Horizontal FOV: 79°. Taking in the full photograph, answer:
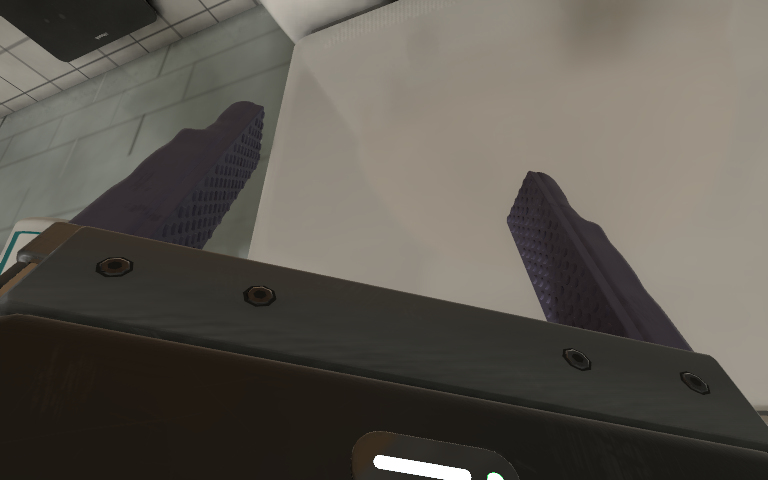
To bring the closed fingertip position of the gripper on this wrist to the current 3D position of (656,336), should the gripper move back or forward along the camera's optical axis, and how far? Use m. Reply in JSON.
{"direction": "back", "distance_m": 0.080}

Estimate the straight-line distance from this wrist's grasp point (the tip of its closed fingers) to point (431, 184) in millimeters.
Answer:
128

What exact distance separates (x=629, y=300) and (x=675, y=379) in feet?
0.135

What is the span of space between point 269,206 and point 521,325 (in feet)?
1.026

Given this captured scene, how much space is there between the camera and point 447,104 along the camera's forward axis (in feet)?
1.099

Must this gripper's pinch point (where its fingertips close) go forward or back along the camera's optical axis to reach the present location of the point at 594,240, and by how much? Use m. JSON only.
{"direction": "back", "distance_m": 0.044}

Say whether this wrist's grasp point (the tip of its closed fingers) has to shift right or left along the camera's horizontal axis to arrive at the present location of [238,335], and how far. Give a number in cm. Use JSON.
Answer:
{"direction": "left", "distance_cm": 2.3}

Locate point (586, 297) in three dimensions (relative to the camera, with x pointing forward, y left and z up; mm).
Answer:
(123, -53, -15)

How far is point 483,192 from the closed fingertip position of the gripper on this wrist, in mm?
120

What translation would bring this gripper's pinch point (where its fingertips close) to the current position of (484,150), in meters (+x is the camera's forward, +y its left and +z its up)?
(0.119, -0.062, 0.029)

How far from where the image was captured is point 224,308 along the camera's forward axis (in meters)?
0.065

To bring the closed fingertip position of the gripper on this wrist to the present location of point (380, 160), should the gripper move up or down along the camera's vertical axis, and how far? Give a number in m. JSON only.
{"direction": "up", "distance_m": 0.029}

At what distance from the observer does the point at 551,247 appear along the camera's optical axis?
0.485ft

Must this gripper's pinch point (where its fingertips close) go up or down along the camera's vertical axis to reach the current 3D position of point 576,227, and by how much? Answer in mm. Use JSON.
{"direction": "down", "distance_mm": 25}

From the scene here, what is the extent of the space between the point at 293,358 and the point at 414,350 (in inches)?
0.68

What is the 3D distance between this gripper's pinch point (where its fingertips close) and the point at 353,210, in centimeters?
14.6

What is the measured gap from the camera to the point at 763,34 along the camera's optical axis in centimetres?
25.8

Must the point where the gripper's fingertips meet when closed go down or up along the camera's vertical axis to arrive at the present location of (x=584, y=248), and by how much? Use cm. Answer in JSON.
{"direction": "down", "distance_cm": 3.1}

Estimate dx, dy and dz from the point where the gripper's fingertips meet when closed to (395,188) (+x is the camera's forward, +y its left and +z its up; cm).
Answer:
(13.7, -0.4, 0.7)

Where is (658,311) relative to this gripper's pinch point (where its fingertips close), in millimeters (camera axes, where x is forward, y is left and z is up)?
(-70, -63, -46)
